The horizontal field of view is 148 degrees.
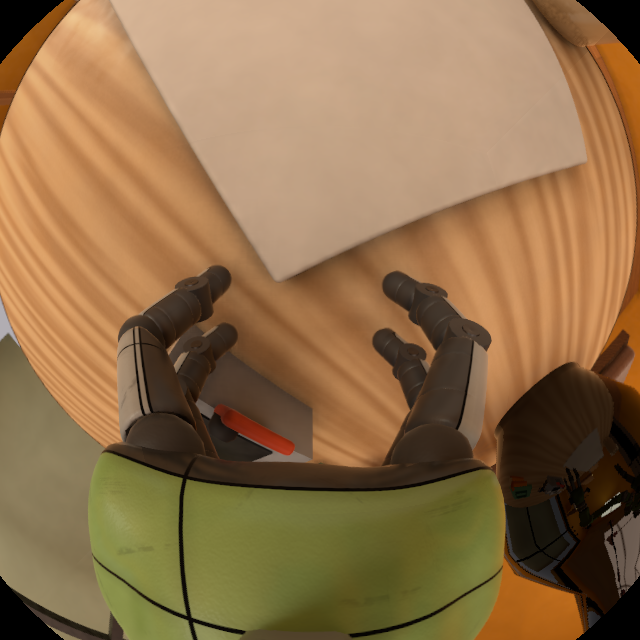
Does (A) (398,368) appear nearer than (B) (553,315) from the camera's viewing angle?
Yes

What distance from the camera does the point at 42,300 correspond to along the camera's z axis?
0.145 meters

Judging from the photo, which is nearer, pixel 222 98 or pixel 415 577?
pixel 415 577

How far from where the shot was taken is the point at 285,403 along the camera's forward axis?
0.633ft

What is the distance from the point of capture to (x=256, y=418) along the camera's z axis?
0.159m

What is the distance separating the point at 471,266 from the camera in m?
0.147

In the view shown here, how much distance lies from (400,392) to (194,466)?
208 millimetres

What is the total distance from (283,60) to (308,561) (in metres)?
0.159

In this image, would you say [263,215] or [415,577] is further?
[263,215]

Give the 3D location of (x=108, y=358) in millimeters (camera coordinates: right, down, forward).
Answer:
(-217, 40, 186)

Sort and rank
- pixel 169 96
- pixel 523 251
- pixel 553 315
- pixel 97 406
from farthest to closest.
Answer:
pixel 97 406 > pixel 553 315 > pixel 523 251 > pixel 169 96

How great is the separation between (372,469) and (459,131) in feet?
0.485

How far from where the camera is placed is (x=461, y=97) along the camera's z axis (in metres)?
0.075

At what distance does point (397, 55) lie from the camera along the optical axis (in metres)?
0.066

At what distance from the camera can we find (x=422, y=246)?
0.459 ft

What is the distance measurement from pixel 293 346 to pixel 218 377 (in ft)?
0.192

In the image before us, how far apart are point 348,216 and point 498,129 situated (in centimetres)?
10.7

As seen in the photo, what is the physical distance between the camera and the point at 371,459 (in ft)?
0.945

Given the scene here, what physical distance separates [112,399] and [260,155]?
322 millimetres

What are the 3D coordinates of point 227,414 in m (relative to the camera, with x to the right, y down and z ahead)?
(-0.048, 0.049, 0.116)

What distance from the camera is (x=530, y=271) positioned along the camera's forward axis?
0.147 m

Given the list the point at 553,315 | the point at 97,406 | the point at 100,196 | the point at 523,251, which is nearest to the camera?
the point at 100,196

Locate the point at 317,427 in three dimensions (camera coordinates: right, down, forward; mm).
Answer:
(-3, 111, 238)
